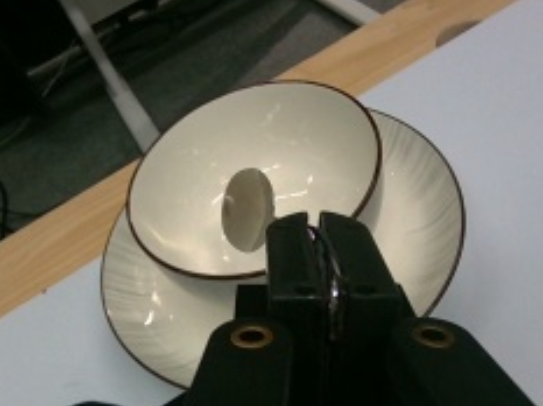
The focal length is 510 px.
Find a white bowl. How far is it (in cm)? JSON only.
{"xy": [266, 155], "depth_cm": 26.1}
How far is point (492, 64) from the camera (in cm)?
32.1
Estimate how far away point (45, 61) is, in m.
1.772
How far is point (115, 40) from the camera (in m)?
1.814
